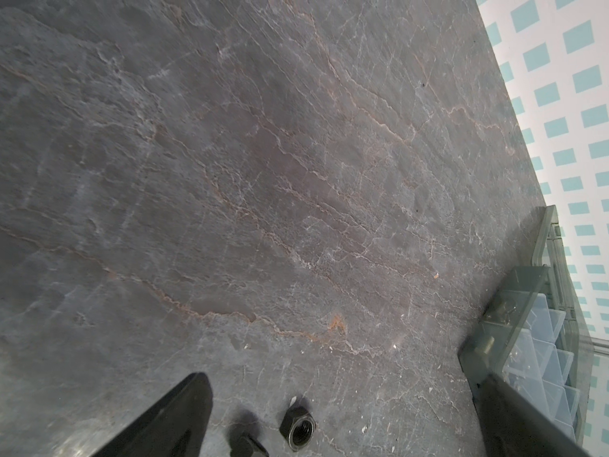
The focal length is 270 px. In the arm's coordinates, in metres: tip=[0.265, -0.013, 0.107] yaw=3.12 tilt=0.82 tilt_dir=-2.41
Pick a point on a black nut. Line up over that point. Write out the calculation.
Black nut: at (297, 428)
Where the gripper would land: (241, 329)
Gap right in the image ≈ 0.038 m
Gap up in the image ≈ -0.068 m
Image right, in the arm's axes = (cos(yaw), sin(yaw)) = (cos(3.12), sin(3.12)) = (-1.000, 0.022)
Image up, in the arm's axes = (-sin(yaw), cos(yaw)) = (-0.022, -1.000)
Move = gap right × image right + gap up × image up = 0.038 × (-1.000, 0.022) + (-0.068) × (-0.022, -1.000) = (-0.037, 0.069) m
Goal = tip + move = (0.265, -0.013) + (-0.037, 0.069) = (0.228, 0.056) m
Distance to move = √((-0.037)² + 0.069²) = 0.078 m
Lined up already (within 0.02 m)? 0.078 ≥ 0.02, so no
